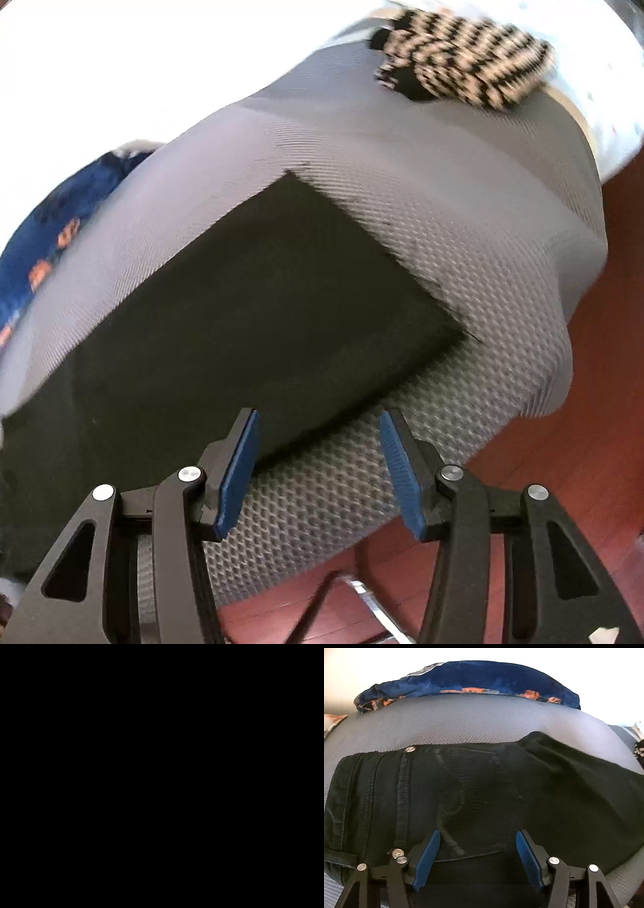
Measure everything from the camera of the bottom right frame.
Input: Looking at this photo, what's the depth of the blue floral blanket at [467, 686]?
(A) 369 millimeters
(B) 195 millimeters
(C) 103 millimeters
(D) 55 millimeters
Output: (A) 369 millimeters
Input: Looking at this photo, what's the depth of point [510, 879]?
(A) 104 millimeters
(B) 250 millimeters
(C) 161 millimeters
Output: (A) 104 millimeters
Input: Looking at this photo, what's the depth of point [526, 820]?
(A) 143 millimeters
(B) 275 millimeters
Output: (A) 143 millimeters
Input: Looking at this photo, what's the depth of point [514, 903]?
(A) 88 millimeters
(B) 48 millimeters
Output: (A) 88 millimeters
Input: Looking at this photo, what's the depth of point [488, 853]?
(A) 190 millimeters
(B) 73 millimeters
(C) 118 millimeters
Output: (C) 118 millimeters
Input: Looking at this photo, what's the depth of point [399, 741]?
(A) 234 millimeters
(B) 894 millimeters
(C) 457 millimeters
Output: (A) 234 millimeters
